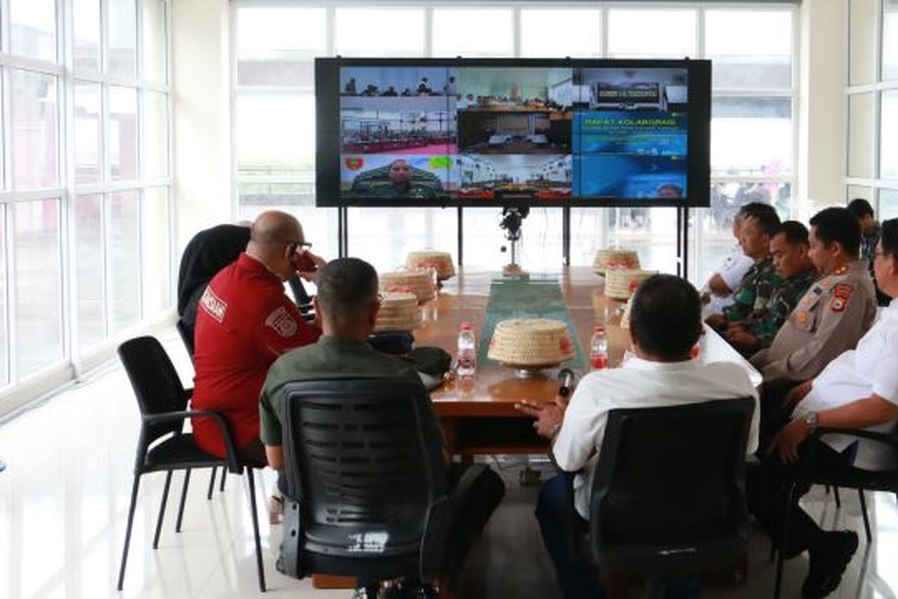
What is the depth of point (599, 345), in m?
3.13
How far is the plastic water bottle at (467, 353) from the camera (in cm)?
309.3
